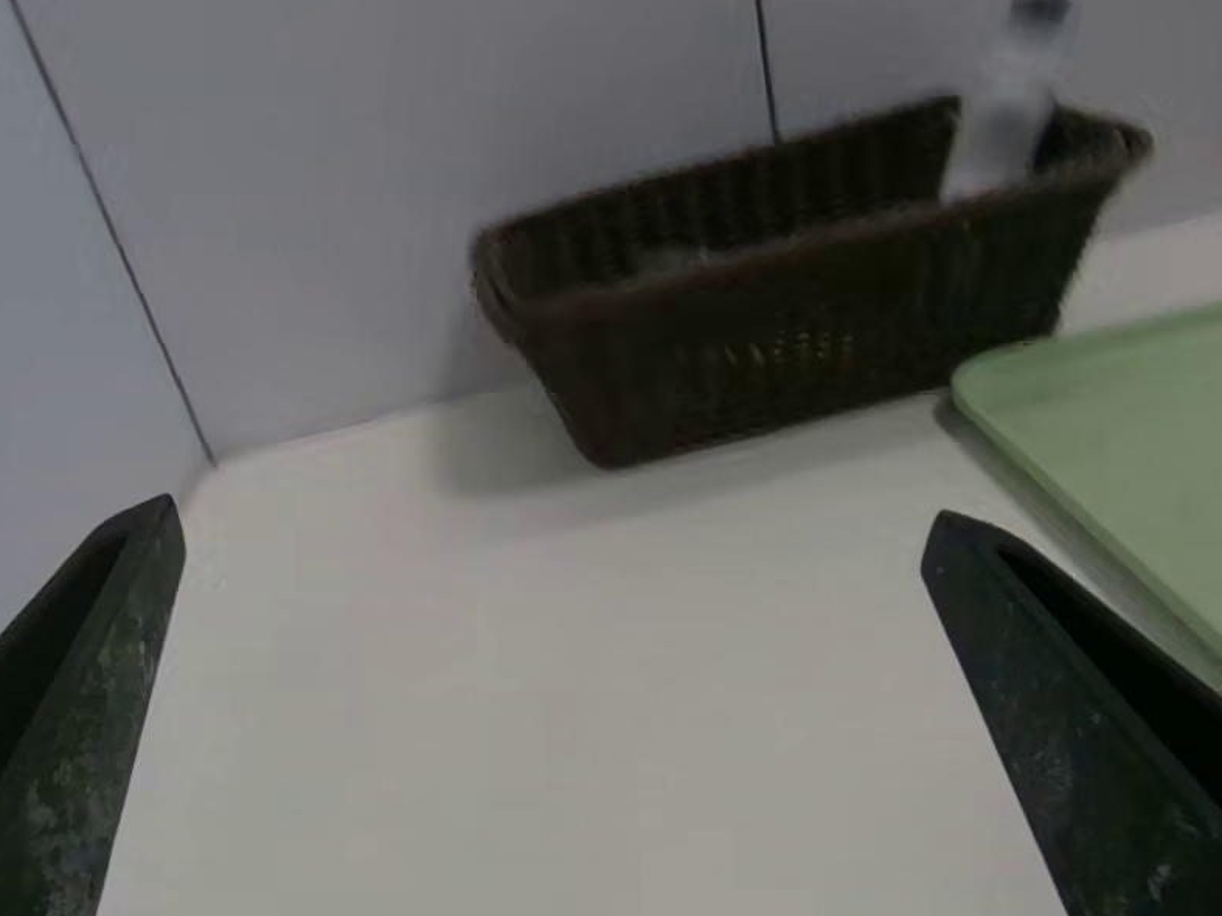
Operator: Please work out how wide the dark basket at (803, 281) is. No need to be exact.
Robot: Just about 10 in.
